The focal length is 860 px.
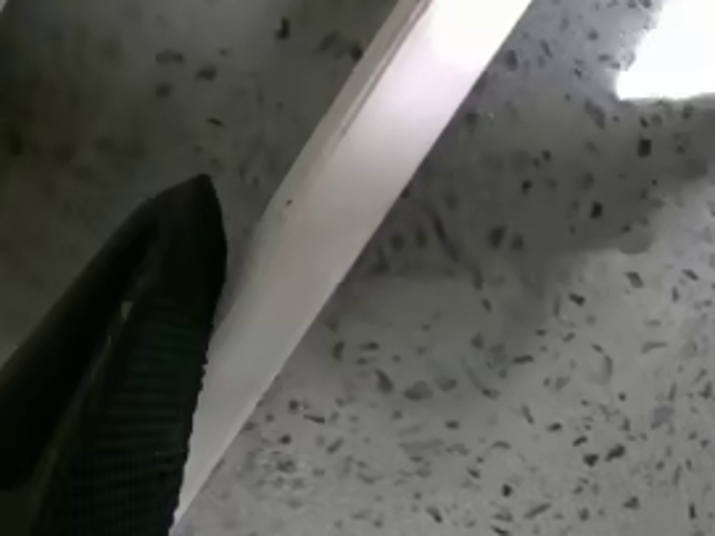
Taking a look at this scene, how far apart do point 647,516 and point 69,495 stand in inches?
5.08

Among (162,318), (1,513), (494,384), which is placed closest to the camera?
(1,513)

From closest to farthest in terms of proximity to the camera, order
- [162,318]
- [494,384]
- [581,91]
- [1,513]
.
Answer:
1. [1,513]
2. [162,318]
3. [581,91]
4. [494,384]

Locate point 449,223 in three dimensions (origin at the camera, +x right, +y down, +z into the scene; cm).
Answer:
(1.6, -0.8, 14.8)

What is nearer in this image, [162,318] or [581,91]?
[162,318]

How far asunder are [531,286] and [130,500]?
0.276 feet

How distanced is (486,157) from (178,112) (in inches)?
2.00

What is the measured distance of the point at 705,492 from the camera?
16.8 cm

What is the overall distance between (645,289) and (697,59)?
42mm

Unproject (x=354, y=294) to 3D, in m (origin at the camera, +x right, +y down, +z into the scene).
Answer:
(0.000, 0.005, 0.154)

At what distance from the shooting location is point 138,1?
136 mm

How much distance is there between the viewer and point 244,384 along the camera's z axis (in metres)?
0.126

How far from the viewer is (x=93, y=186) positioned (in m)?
0.147

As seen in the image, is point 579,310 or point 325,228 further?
point 579,310

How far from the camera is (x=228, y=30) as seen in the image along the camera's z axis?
13.7 cm

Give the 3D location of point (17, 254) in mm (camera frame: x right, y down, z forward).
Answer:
(-56, -2, 152)

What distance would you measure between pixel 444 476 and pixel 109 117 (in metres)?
0.090

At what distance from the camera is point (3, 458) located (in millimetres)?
82

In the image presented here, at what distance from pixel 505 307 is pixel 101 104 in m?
0.076

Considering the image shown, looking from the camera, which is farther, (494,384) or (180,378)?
(494,384)

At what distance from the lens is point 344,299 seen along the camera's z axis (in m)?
0.154

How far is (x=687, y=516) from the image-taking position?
0.560ft

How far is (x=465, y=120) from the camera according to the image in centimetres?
14.1
